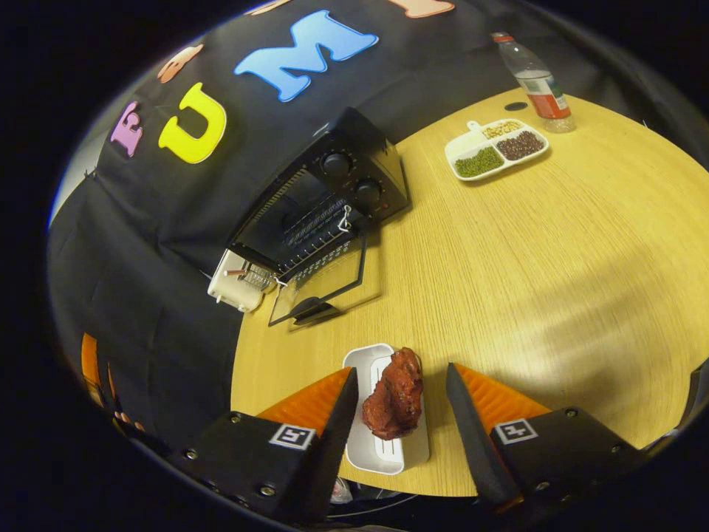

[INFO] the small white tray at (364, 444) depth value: 17 cm
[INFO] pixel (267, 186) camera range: 32 cm
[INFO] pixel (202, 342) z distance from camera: 102 cm
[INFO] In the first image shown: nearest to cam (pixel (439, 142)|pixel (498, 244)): Pixel (498, 244)
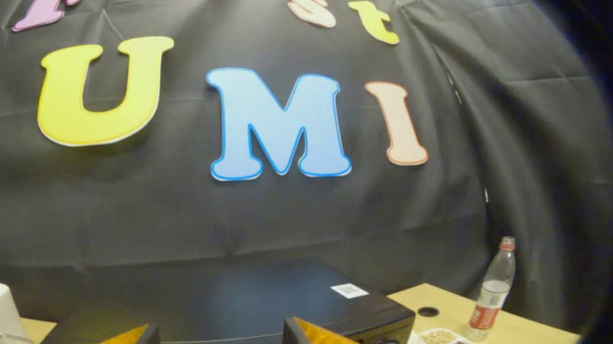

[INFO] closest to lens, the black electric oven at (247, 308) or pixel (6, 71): The black electric oven at (247, 308)
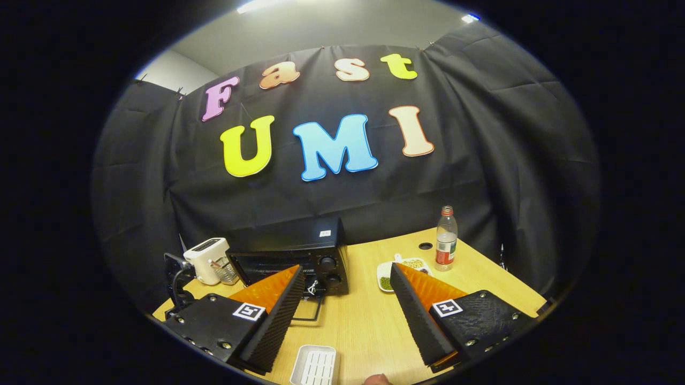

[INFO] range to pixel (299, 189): 71 cm
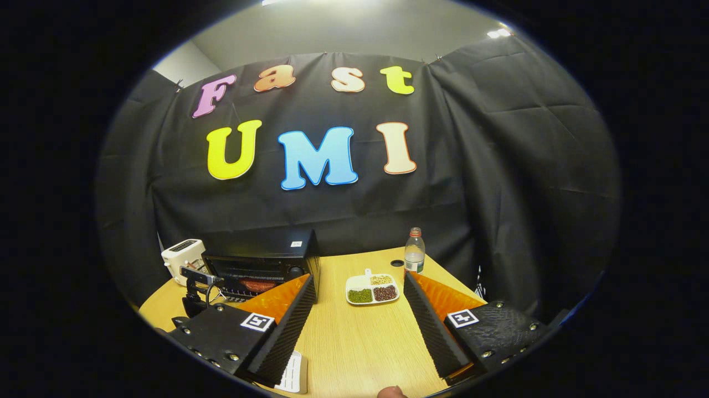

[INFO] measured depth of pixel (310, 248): 48 cm
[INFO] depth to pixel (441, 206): 80 cm
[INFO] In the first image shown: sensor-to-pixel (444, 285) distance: 23 cm
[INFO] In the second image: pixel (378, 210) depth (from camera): 72 cm
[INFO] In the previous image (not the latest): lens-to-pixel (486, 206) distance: 67 cm
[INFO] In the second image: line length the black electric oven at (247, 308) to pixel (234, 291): 5 cm
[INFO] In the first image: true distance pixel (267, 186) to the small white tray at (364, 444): 39 cm
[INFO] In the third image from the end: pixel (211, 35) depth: 63 cm
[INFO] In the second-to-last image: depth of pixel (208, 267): 44 cm
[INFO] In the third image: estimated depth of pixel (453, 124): 67 cm
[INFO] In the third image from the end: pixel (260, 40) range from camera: 69 cm
